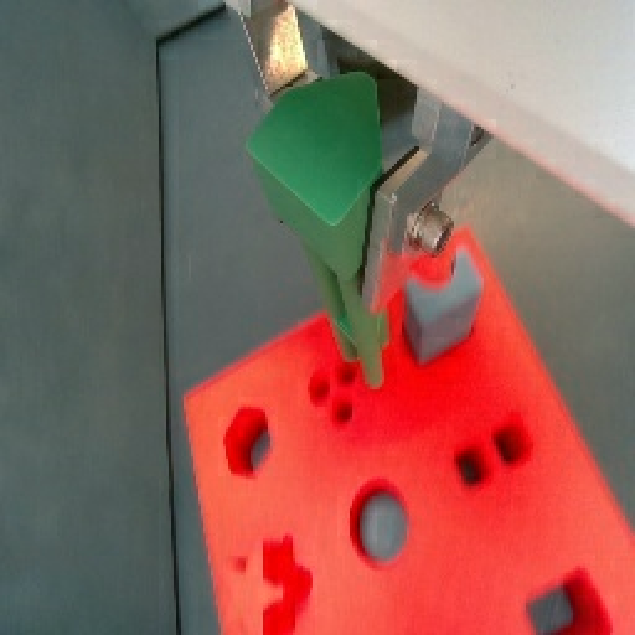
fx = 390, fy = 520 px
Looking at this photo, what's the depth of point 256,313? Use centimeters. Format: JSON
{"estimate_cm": 35.6}

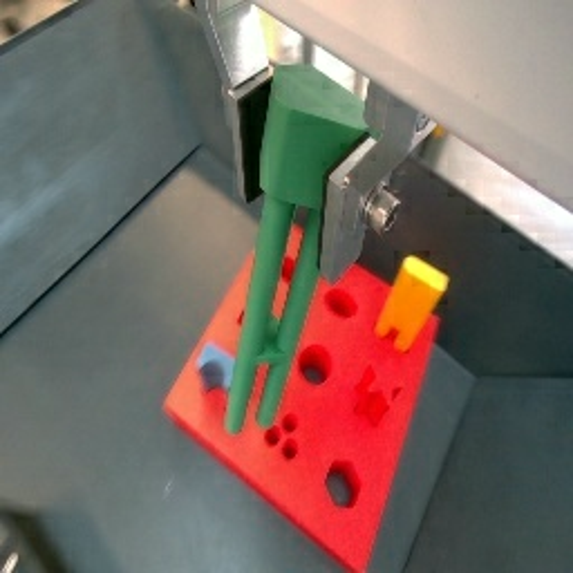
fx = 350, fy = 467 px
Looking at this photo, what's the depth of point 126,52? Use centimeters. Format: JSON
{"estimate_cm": 52.3}

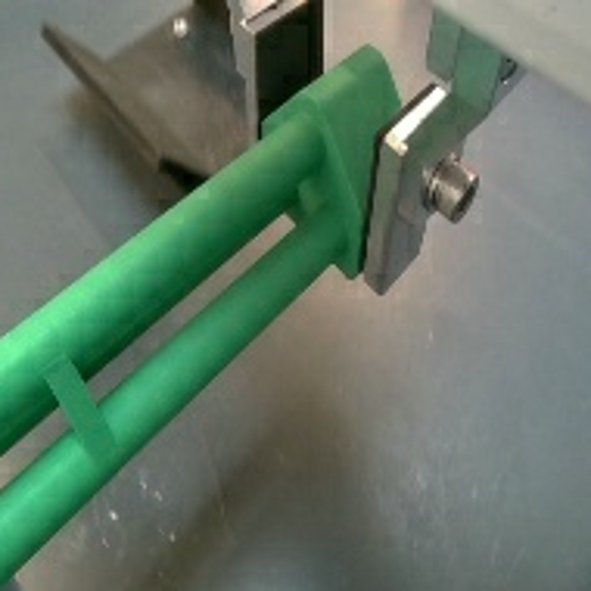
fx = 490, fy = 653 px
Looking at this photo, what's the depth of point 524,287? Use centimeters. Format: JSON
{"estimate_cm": 22.1}

